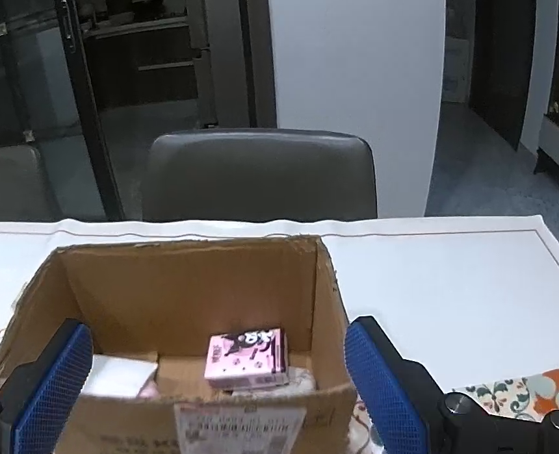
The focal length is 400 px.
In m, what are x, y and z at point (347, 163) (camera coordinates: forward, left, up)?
(0.588, -0.102, 0.092)

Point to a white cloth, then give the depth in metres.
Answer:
(438, 278), 0.484 metres

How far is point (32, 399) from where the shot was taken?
6.9cm

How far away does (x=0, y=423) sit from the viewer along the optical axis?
59 mm

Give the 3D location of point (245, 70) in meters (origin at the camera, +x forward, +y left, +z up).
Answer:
(1.350, 0.110, 0.557)

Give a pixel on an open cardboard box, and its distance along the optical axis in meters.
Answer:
[211, 442], 0.224 meters

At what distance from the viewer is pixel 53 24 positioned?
121.8 cm

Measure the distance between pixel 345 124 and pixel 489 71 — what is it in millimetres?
2227

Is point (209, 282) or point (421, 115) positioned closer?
point (209, 282)

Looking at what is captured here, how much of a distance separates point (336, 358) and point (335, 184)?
36.7 cm

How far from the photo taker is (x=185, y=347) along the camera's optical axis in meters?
0.379

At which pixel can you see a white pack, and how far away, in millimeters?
(117, 373), 301 millimeters

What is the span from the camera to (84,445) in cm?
23.3

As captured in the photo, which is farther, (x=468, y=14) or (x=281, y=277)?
(x=468, y=14)

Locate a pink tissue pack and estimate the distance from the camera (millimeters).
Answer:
[247,356], 335 millimeters

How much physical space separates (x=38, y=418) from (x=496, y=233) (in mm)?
621

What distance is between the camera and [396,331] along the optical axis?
0.420m

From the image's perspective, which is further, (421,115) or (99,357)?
(421,115)

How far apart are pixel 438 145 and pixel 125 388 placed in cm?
261.9

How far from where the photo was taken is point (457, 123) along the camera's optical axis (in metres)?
2.867

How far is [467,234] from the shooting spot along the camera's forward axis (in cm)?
55.4
